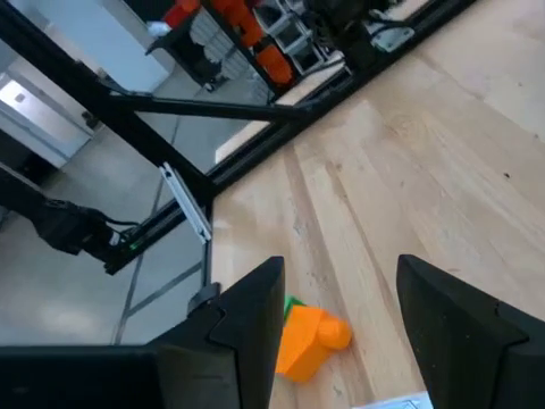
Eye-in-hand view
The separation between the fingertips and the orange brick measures 230 millimeters.
